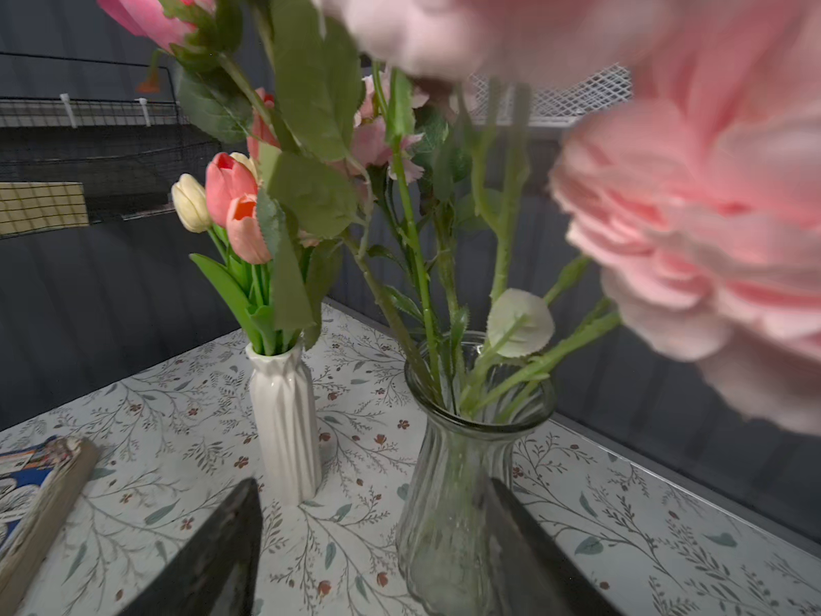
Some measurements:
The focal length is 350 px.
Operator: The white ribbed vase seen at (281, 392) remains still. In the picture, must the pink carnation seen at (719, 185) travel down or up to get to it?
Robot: down
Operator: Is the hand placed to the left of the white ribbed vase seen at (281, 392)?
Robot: no
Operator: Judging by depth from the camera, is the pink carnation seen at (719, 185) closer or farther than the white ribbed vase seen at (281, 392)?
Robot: closer
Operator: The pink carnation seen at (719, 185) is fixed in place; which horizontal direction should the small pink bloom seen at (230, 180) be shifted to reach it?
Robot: right
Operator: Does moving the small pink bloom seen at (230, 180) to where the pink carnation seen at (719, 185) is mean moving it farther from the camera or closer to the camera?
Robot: closer
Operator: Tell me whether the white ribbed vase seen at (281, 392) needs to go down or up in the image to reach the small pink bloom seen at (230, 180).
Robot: up
